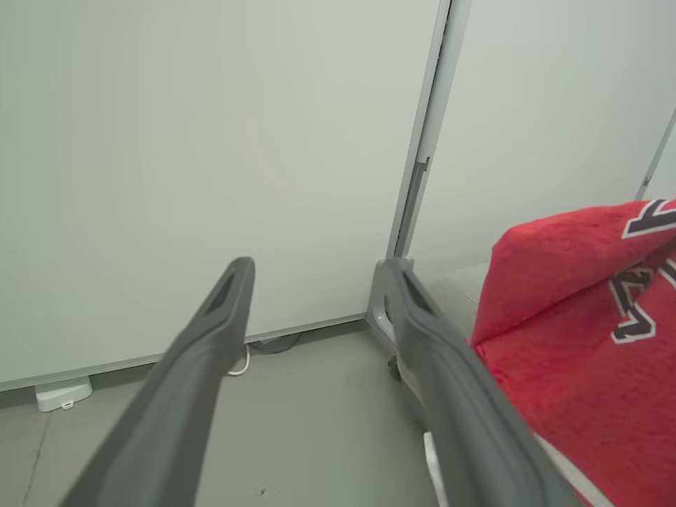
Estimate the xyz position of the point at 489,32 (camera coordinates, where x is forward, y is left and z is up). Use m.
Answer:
(0.712, -0.322, 0.471)

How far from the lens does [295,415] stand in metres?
0.71

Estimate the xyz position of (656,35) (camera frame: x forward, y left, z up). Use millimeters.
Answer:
(938, -920, 629)

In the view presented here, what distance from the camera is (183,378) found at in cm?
6.7

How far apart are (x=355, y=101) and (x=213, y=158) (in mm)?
291

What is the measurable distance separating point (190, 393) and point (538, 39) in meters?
1.01

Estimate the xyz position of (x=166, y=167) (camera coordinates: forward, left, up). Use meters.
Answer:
(0.559, 0.285, 0.143)

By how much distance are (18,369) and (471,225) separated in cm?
105.9

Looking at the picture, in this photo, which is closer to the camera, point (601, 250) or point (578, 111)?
point (601, 250)

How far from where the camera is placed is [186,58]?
50.4cm

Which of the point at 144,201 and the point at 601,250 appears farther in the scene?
the point at 144,201

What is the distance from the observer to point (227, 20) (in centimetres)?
50.4

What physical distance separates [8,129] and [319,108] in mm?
473

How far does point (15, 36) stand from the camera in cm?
40.4

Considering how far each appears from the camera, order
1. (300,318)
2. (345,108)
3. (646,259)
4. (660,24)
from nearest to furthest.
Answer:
1. (646,259)
2. (345,108)
3. (300,318)
4. (660,24)

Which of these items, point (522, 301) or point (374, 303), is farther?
point (374, 303)

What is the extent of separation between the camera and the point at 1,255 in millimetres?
503

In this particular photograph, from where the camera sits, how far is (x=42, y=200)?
49.8 cm

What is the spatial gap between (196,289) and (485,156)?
0.75 metres

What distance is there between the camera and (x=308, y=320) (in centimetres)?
85.3

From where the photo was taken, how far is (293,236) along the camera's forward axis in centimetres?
72.9

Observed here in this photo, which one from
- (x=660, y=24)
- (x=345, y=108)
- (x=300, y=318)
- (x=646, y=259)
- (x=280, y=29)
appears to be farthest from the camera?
(x=660, y=24)

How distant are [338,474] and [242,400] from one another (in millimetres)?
244
